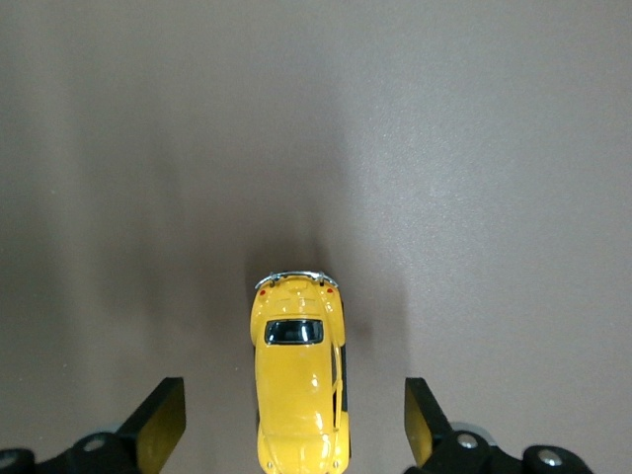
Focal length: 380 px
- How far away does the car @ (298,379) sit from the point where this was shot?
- 17 cm.
